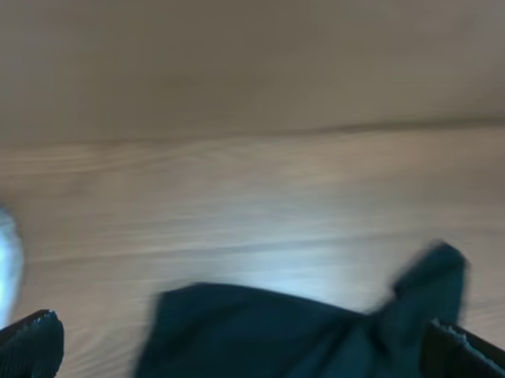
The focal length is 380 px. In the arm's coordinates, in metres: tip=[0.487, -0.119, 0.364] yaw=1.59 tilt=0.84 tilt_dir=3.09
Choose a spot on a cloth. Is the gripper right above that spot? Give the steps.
Cloth: pixel (249, 347)
Where the gripper would land: (216, 346)
Error right in the picture ≈ 0.038 m
Error up in the picture ≈ -0.001 m
Picture right, in the arm's axes = (cos(yaw), sin(yaw)) = (cos(1.59), sin(1.59)) = (-0.019, 1.000)
Picture up, in the arm's axes = (-sin(yaw), cos(yaw)) = (-1.000, -0.019)
Move = error right × picture right + error up × picture up = 0.038 × (-0.019, 1.000) + (-0.001) × (-1.000, -0.019) = (0.000, 0.038) m
Goal = tip + move = (0.487, -0.119) + (0.000, 0.038) = (0.487, -0.081) m
Length of the move = √(0.000² + 0.038²) = 0.038 m
Lined up (within 0.02 m)? 0.038 ≥ 0.02, so no
